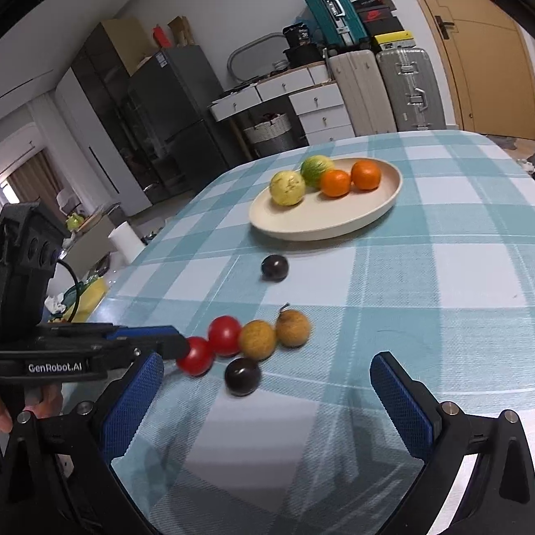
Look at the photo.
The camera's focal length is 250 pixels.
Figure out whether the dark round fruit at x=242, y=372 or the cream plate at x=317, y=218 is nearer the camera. the dark round fruit
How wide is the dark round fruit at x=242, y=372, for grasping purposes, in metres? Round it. 0.03 metres
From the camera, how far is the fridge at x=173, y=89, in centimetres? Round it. 159 centimetres
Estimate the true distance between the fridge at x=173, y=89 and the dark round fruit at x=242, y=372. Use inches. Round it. 94 inches
